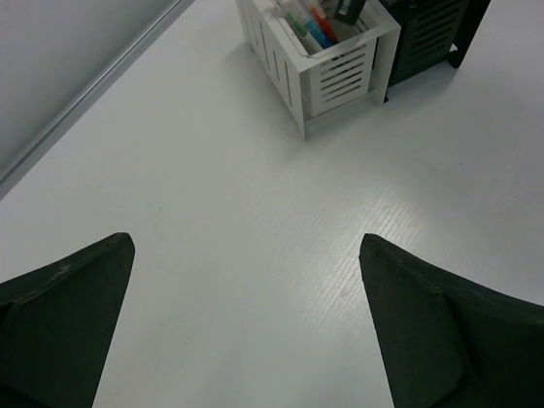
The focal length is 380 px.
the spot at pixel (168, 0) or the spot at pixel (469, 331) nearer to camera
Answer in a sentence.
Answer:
That's the spot at pixel (469, 331).
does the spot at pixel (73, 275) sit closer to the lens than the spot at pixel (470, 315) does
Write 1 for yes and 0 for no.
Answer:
0
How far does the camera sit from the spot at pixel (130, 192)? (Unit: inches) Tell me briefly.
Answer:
Around 18.6in.
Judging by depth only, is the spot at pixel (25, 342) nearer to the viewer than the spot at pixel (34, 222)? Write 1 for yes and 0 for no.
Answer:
1
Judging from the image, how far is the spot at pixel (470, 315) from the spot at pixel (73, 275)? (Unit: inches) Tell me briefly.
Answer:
About 3.8in.
